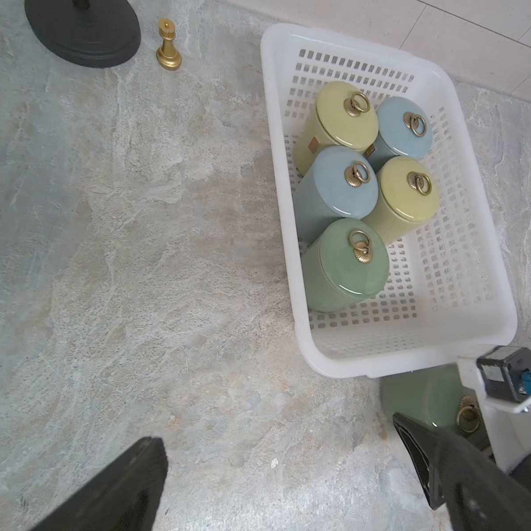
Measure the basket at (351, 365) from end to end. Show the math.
Real span ≈ 35.4 cm
Edge pixels: (366, 41), (412, 370)
Apparent span = √((412 − 366)² + (370 − 41)²) = 332 px
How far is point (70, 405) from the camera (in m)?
0.263
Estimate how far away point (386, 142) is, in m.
0.348
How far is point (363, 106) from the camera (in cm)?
33.4
